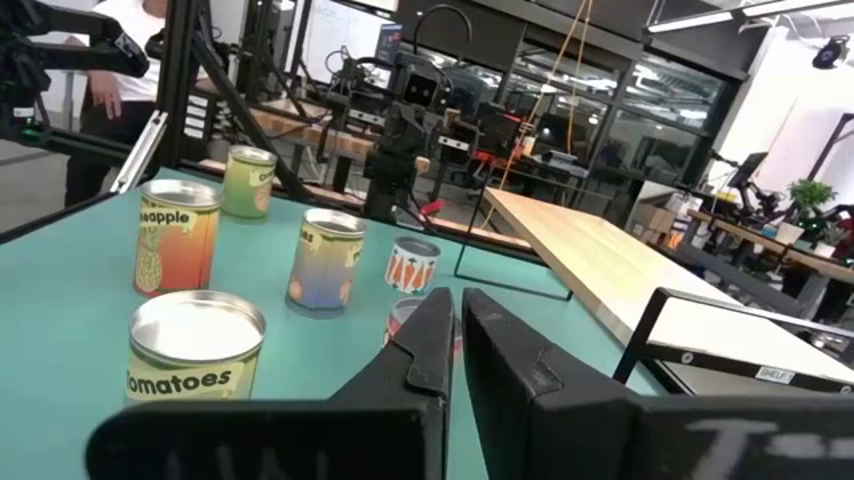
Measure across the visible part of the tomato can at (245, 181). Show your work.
Physical size ≈ 5.9 cm
Edges: (224, 178), (271, 186)
Size in the image = sqrt((271 - 224)^2 + (186 - 178)^2) = 48 px
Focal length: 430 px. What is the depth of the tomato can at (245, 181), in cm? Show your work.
Depth = focal length * physical size / size in the image = 430 * 5.9 / 48 = 52.9 cm
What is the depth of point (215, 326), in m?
0.22
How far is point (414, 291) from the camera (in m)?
0.53
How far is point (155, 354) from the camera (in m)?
0.20
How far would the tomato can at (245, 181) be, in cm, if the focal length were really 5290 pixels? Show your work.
Depth = focal length * physical size / size in the image = 5290 * 5.9 / 48 = 650.2 cm
